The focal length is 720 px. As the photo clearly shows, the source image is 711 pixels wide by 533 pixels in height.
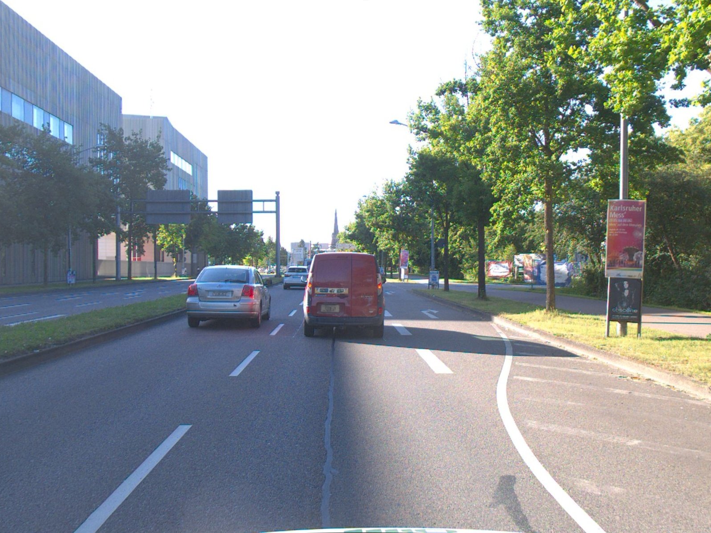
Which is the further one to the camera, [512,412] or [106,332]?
[106,332]

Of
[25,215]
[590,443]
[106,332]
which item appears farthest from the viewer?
[25,215]

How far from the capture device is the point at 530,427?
22.7 ft

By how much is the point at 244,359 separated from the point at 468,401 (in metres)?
4.66

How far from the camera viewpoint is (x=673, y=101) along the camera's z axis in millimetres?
18381

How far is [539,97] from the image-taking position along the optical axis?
18.7 metres

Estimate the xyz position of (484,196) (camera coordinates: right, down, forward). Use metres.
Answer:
(5.12, -2.65, 28.38)

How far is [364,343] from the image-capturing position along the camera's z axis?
1421 cm

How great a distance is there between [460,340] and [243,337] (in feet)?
14.9

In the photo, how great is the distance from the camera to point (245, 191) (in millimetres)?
67118

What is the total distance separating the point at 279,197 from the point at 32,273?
22591 millimetres

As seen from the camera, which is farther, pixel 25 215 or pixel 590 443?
pixel 25 215

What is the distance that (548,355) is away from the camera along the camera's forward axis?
12.4 m

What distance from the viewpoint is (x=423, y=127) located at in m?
29.9

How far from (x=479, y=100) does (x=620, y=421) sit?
44.5ft

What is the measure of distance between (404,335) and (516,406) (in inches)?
309

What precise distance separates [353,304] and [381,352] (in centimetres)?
199

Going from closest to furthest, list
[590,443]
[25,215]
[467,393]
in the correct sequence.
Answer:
[590,443], [467,393], [25,215]

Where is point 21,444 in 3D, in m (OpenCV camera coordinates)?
(-2.82, 1.43, 6.08)

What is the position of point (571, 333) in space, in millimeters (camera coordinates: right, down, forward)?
(4533, 1339, 14993)

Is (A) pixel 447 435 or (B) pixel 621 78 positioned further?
(B) pixel 621 78

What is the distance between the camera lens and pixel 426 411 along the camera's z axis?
7586mm

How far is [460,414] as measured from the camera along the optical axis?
24.3ft
